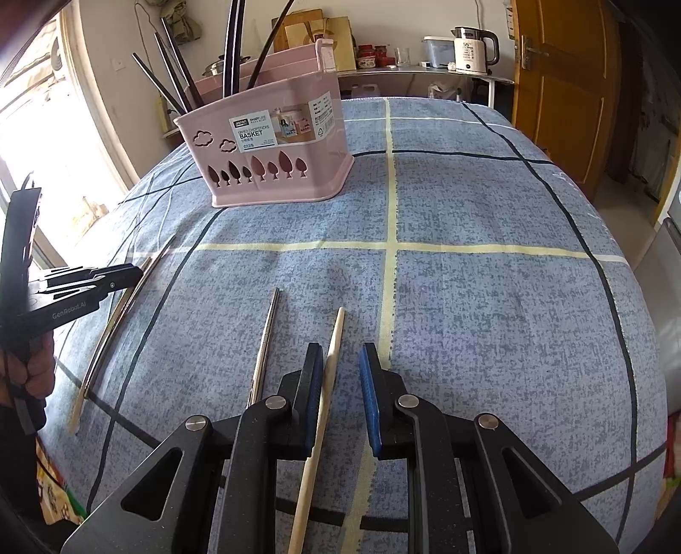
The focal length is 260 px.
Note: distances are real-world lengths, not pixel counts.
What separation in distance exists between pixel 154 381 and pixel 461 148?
1.188ft

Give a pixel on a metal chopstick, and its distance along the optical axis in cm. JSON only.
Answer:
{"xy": [266, 336], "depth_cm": 13.8}

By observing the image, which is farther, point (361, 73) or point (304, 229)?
point (361, 73)

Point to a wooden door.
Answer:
(558,81)

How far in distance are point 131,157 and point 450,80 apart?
1.728 metres

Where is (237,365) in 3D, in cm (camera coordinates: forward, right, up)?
(13.3, -5.6, -4.4)

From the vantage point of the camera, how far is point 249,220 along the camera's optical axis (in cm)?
21.7

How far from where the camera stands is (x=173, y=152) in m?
0.510

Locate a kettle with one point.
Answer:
(470,44)

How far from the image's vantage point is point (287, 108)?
15.9cm

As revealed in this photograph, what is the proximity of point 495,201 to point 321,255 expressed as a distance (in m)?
0.151

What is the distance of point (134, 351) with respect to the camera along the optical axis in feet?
0.488

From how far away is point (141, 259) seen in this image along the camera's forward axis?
0.221 m

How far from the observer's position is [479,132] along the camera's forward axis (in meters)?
0.281

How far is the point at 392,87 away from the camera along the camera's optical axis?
1.157 metres

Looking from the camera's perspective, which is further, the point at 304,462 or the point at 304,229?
the point at 304,229

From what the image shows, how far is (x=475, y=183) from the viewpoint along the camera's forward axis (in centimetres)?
20.0

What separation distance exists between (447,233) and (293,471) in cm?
16.8

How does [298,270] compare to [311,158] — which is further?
[311,158]

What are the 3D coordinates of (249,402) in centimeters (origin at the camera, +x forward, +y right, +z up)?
(11.7, -4.5, -5.8)
